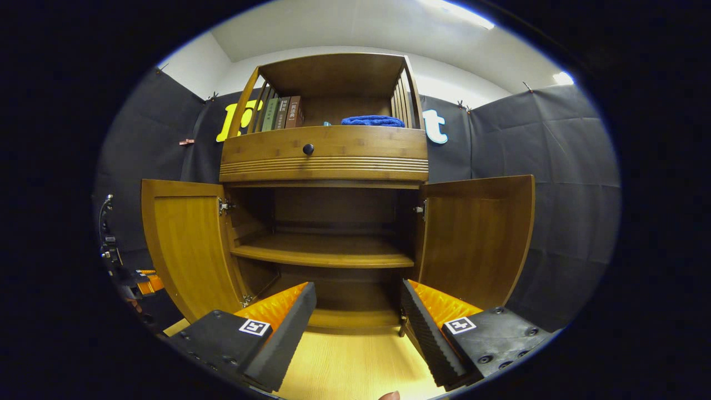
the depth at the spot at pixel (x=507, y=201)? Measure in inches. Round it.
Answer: approx. 6 inches
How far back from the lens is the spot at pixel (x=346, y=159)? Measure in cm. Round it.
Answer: approx. 38 centimetres
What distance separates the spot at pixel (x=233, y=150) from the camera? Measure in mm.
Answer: approx. 369 millimetres
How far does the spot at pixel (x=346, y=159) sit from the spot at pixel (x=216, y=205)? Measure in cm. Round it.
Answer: approx. 36 centimetres
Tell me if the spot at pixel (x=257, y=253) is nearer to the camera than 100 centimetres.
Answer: yes
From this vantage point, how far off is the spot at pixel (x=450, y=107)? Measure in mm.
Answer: approx. 1055 millimetres
